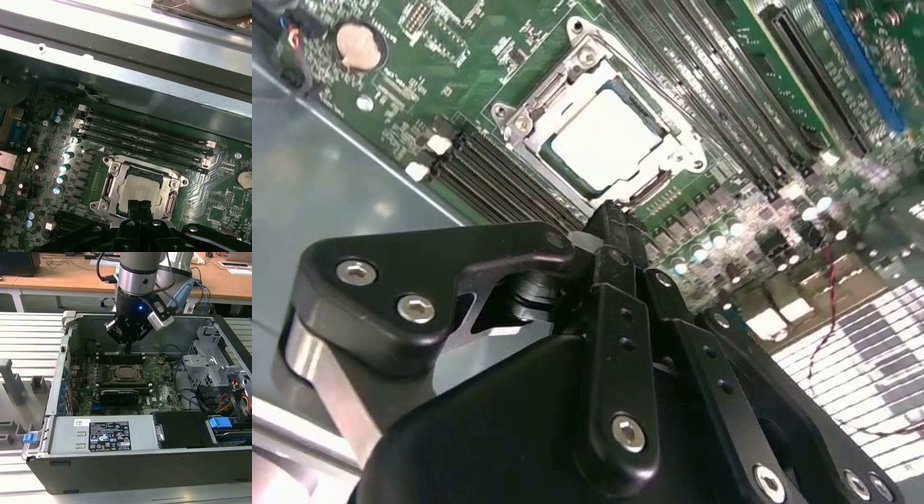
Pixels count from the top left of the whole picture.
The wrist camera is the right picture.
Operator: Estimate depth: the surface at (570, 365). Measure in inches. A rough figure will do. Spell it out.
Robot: three inches
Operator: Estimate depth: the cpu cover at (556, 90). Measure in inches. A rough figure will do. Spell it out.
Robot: eight inches
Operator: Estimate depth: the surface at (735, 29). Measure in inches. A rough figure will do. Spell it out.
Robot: seven inches
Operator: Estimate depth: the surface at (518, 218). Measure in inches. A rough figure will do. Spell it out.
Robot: ten inches
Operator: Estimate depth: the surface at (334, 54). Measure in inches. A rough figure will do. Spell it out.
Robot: eight inches
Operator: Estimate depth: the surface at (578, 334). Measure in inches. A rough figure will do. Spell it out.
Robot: four inches
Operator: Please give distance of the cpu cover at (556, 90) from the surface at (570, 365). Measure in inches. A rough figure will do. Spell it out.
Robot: six inches
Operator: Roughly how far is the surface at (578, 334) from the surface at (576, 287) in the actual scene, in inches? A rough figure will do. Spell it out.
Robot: one inch
